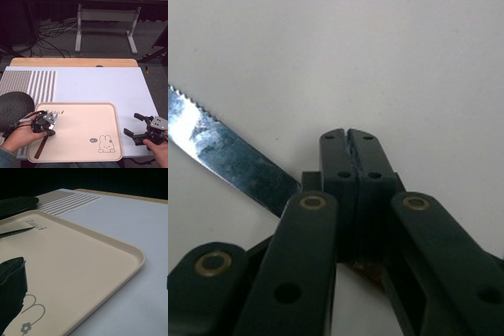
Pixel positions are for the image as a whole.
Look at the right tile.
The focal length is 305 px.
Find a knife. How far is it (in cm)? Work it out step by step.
Position in the image: (185, 129)
Edge pixels: (168, 137), (194, 102)
Apparent size = sqrt((194 - 168)**2 + (137 - 102)**2) = 44 px
True size ~ 1.5 cm
Depth = focal length * true size / apparent size = 305 * 1.5 / 44 = 10.4 cm
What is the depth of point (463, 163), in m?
0.115
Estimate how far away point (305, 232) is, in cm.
6.0
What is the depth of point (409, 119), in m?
0.114
